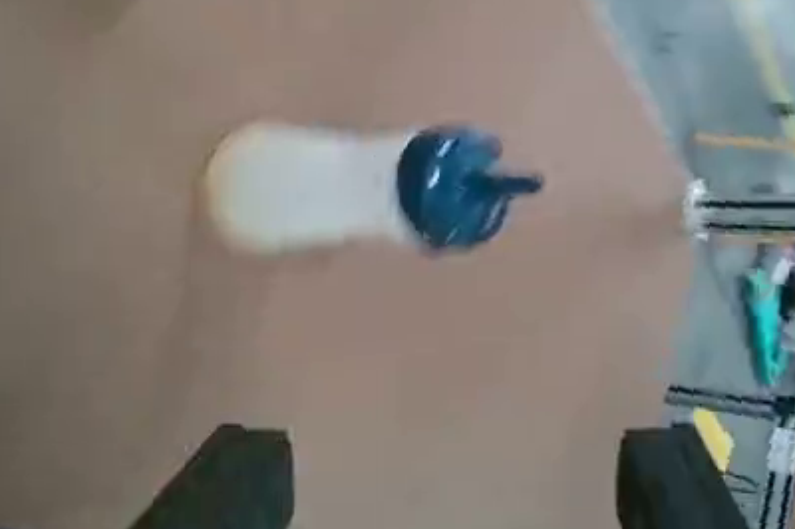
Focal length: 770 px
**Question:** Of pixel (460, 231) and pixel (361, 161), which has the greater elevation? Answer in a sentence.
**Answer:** Pixel (460, 231) is higher.

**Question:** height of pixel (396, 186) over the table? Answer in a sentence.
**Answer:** It's 5.6 in up.

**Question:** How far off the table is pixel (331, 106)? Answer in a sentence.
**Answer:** It's 0.0 in up.

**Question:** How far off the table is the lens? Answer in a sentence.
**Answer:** It's 15.3 in up.

